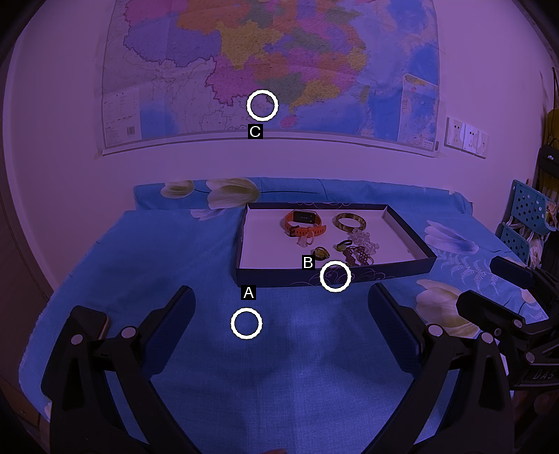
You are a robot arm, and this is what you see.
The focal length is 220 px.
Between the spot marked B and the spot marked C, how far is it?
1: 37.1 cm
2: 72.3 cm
1

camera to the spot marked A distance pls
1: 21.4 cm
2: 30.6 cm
1

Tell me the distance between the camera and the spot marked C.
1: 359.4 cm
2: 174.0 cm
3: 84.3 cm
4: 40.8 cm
4

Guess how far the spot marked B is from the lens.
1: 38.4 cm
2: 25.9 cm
2

